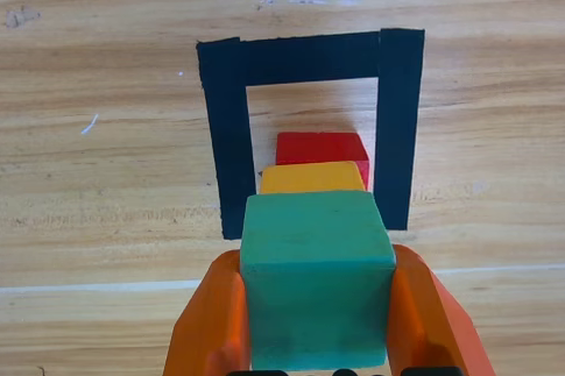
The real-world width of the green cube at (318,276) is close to four centimetres.
